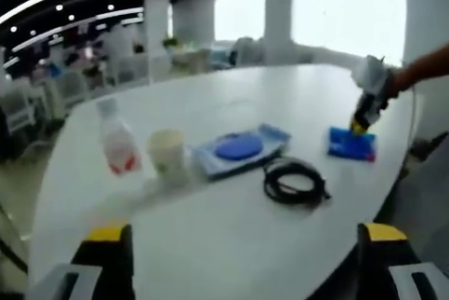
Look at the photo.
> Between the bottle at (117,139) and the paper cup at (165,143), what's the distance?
Straight line: 3.5 in.
